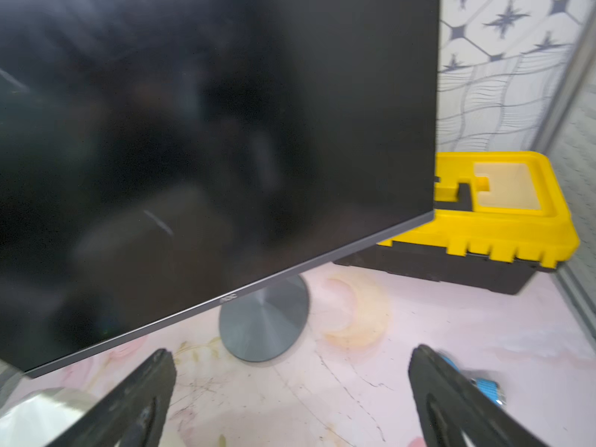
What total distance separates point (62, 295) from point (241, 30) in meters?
0.343

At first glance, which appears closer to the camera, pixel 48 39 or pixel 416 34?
pixel 48 39

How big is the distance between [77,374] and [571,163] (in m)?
1.103

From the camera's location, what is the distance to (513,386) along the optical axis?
1.226 ft

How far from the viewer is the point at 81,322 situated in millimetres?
318

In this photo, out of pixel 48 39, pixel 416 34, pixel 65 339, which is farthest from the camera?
pixel 65 339

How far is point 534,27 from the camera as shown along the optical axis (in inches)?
16.55

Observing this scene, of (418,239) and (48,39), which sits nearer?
(48,39)

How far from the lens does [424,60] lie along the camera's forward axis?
247 millimetres

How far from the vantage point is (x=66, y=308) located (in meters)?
0.303

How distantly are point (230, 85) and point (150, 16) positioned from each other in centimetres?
7.1

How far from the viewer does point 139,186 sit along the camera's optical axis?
0.810 feet

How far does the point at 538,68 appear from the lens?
1.503ft

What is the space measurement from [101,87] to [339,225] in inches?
10.78

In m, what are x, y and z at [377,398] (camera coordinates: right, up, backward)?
(0.123, -0.254, -0.401)

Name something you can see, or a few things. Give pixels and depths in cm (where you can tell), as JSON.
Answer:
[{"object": "yellow-and-black toolbox", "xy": [495, 216], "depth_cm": 34.9}, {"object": "small blue fitting", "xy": [484, 386]}]

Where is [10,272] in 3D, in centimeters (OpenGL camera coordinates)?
(-31.5, -5.0, -26.3)

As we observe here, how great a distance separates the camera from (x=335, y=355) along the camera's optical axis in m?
0.453
